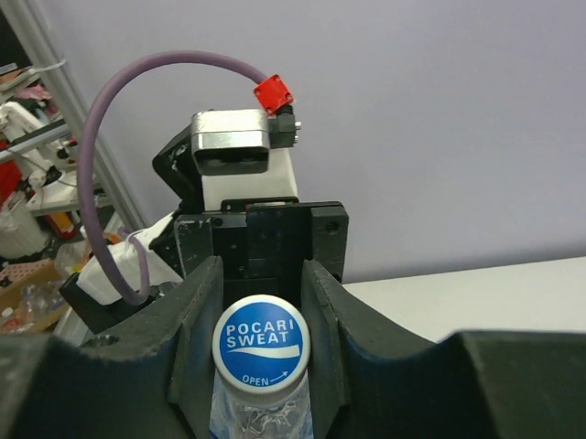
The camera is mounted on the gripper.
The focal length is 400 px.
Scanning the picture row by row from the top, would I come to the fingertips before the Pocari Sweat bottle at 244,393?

Yes.

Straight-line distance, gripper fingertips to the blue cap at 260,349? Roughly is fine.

Roughly 0.04 metres.

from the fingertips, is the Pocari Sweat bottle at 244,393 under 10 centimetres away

Yes.

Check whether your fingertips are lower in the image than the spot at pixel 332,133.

Yes.

